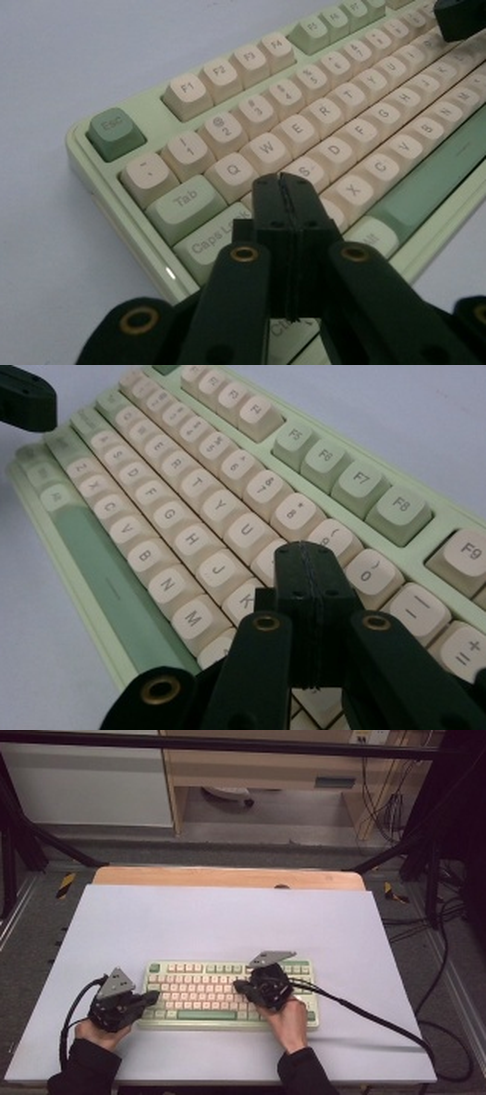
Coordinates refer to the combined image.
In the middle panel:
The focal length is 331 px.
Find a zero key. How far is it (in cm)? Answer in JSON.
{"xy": [371, 575], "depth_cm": 11.3}
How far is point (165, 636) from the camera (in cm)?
12.2
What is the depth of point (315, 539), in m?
0.125
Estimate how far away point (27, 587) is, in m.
0.179
